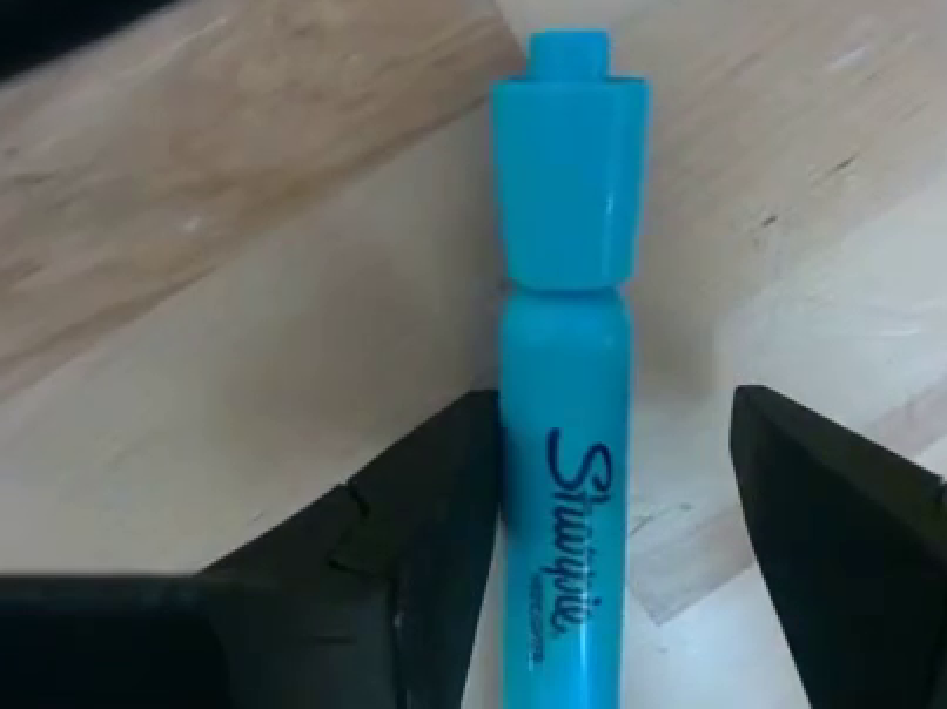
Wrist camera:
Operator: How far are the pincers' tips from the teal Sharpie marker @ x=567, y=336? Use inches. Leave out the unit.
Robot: 1.1
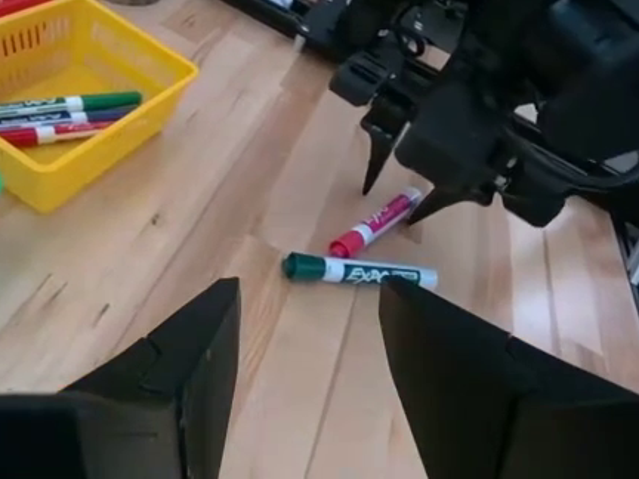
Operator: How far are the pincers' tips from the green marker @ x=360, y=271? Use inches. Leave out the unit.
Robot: 9.1
